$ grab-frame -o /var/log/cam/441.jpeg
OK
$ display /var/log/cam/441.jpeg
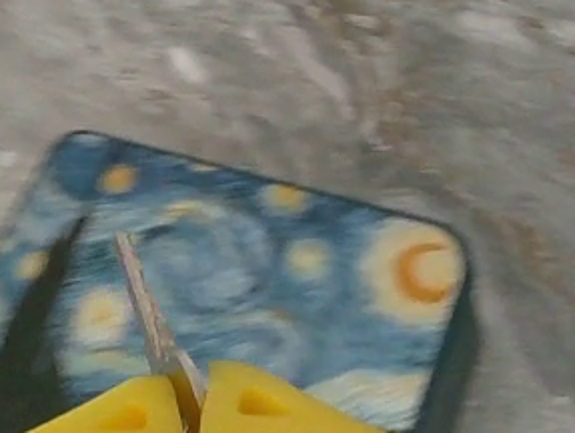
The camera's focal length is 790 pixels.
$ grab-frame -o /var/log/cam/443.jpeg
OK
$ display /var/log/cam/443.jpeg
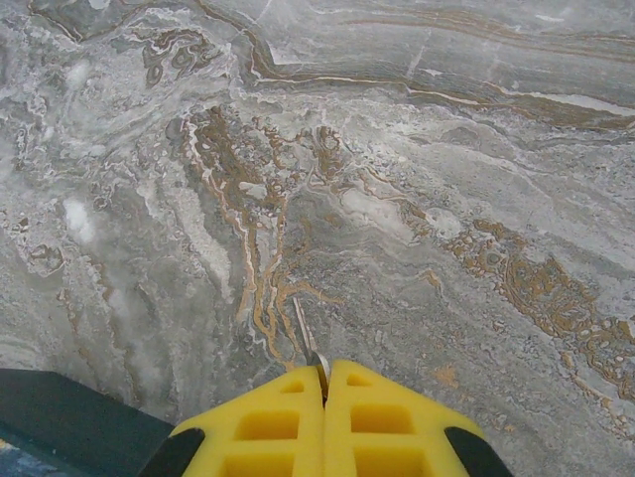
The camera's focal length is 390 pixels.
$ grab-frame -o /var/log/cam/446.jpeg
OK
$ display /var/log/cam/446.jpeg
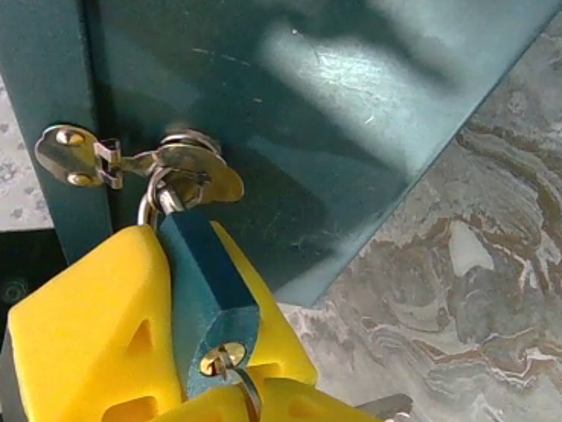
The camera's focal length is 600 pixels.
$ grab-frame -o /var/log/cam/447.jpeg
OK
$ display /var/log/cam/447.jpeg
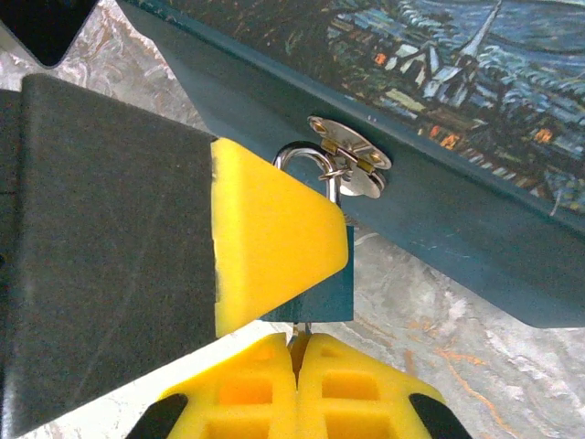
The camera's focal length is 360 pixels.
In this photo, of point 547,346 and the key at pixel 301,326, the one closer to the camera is the key at pixel 301,326.
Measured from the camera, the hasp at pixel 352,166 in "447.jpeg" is 4 inches away.
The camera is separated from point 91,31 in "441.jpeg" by 18 inches.
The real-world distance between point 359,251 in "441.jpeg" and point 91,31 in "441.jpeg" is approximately 10 inches.
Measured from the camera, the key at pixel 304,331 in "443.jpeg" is 7 inches away.
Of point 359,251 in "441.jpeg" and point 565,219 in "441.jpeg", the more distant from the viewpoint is point 565,219 in "441.jpeg".
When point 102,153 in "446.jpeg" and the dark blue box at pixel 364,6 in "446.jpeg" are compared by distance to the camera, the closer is the dark blue box at pixel 364,6 in "446.jpeg".
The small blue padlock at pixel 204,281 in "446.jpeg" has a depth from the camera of 4 inches.
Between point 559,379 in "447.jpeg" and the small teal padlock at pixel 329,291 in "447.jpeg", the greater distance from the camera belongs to point 559,379 in "447.jpeg".
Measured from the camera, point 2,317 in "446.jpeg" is 7 inches away.
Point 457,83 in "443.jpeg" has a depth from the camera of 8 inches.
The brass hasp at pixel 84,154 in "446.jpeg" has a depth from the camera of 4 inches.
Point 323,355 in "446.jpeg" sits 14 inches from the camera.
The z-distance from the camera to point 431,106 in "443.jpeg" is 8 inches.
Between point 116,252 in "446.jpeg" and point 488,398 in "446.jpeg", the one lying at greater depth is point 488,398 in "446.jpeg".
